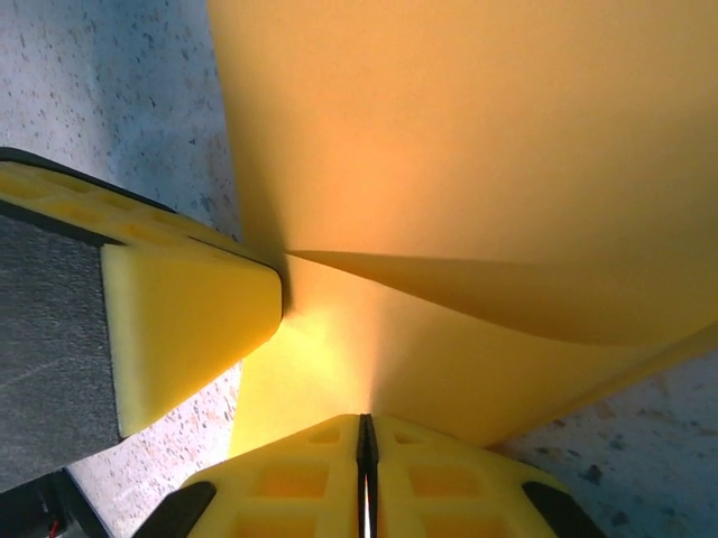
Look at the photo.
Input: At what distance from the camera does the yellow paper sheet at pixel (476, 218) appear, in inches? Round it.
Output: 3 inches
